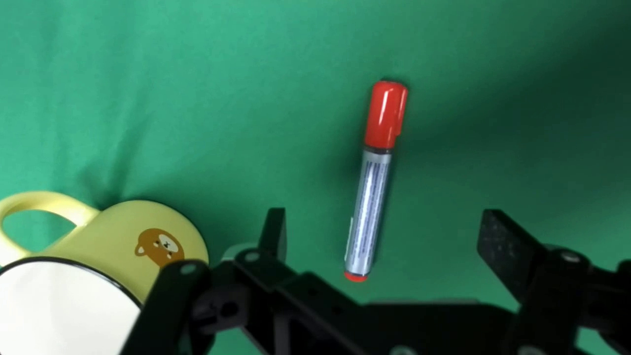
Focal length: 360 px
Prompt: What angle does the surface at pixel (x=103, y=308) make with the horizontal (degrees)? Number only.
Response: 8

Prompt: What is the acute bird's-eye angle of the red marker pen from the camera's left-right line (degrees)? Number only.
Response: 83

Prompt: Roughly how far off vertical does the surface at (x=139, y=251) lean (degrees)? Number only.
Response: 0

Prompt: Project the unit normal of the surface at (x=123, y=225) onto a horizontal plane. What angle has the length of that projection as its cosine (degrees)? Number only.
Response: 1

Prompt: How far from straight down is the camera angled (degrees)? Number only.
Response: 21

